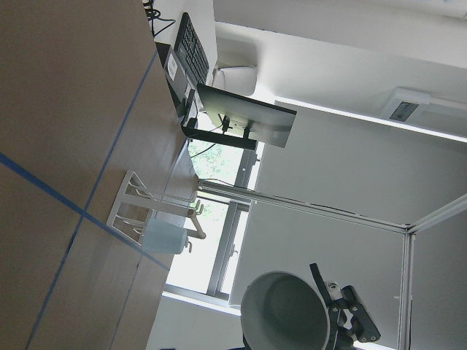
[request] Please, the length of the light blue cup? Tell me briefly.
[reply] The true length of the light blue cup, not its pixel size, is 0.098 meters.
[request] Guess how far the light blue cup is from the lens. Tell me briefly.
[reply] The estimated depth of the light blue cup from the camera is 0.721 meters.
[request] Grasp planning: width of the light blue cup? Tell me briefly.
[reply] In reality, the light blue cup is 0.068 meters wide.
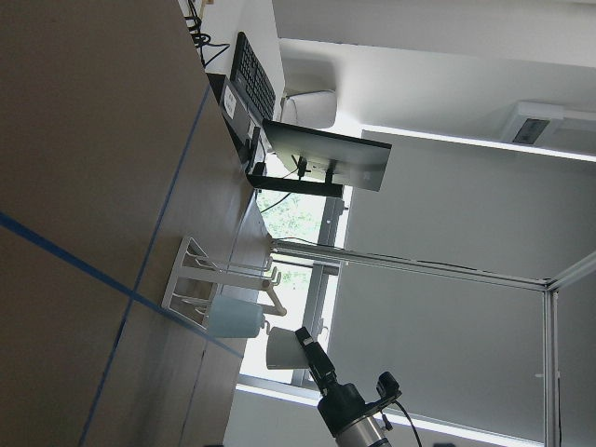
[request] Guess how far the light blue cup at [235, 318] is from the lens. Tell me briefly.
[reply] The estimated depth of the light blue cup at [235, 318] from the camera is 0.726 meters.
